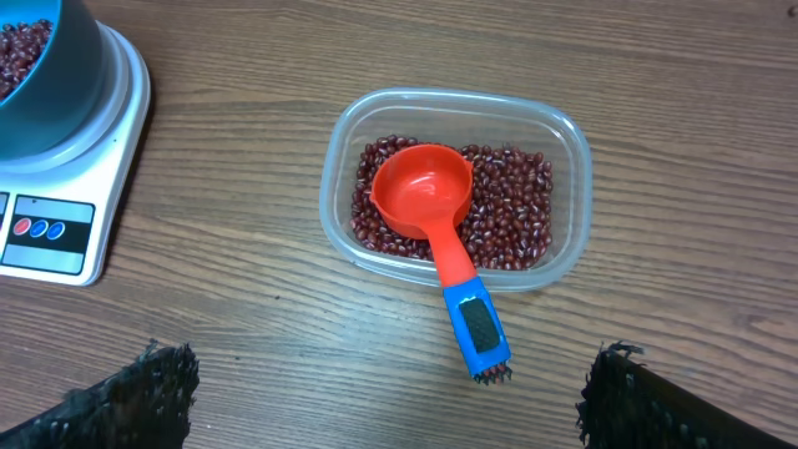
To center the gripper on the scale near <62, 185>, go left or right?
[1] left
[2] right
[1] left
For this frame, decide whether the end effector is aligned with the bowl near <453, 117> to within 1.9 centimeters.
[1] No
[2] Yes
[1] No
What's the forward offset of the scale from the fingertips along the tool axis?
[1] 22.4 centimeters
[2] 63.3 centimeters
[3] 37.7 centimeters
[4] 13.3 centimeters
[1] 22.4 centimeters
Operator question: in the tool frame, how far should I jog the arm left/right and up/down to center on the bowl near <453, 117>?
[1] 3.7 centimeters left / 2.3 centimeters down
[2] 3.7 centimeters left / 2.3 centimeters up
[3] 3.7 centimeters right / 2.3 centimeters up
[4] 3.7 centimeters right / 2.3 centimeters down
[3] 3.7 centimeters right / 2.3 centimeters up
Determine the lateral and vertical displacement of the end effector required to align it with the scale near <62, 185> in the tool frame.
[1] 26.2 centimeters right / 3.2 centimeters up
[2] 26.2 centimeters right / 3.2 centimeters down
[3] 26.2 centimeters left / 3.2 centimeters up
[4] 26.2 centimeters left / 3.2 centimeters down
[4] 26.2 centimeters left / 3.2 centimeters down
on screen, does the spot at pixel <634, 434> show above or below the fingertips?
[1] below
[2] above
[1] below
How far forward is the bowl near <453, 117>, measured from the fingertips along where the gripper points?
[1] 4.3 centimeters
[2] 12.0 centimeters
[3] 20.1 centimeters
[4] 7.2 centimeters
[3] 20.1 centimeters
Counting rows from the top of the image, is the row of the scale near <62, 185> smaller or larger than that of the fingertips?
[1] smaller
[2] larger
[1] smaller
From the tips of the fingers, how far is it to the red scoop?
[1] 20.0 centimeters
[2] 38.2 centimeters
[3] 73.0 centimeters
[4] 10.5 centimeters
[1] 20.0 centimeters
